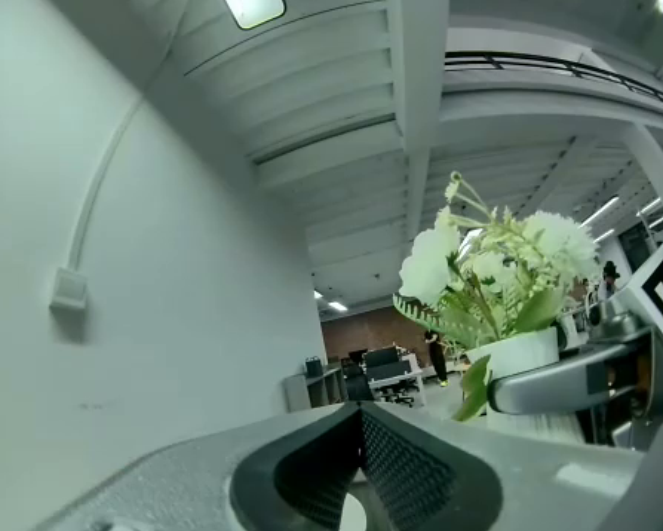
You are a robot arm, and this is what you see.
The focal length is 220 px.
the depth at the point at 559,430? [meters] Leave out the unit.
0.073
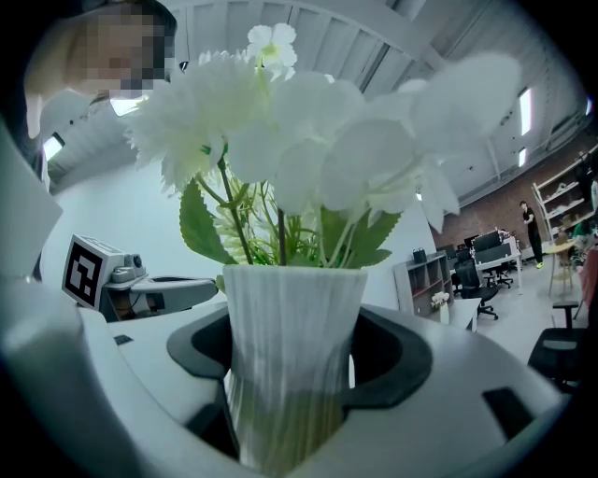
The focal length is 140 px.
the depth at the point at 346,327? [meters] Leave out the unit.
0.077
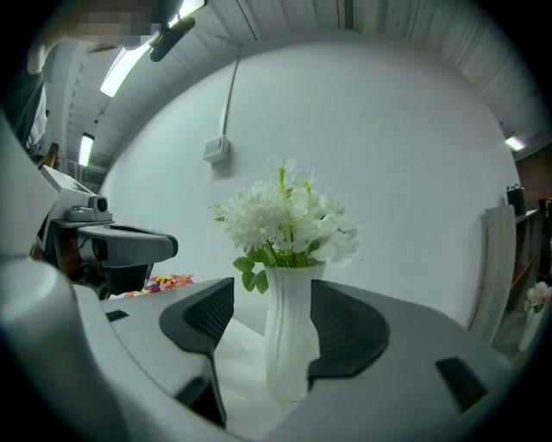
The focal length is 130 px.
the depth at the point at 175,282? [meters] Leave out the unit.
0.215
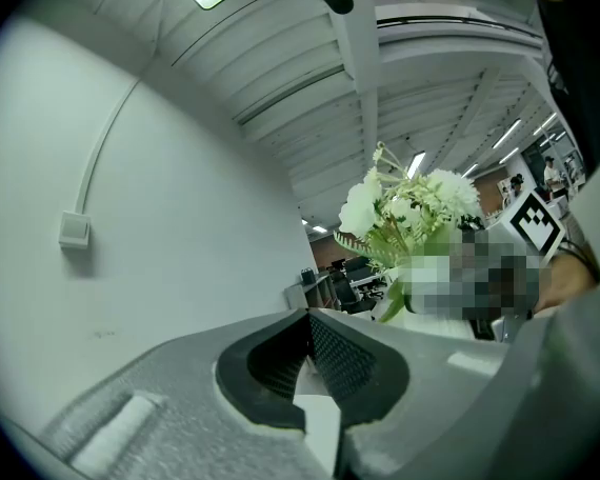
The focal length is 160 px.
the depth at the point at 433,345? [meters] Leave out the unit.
0.049
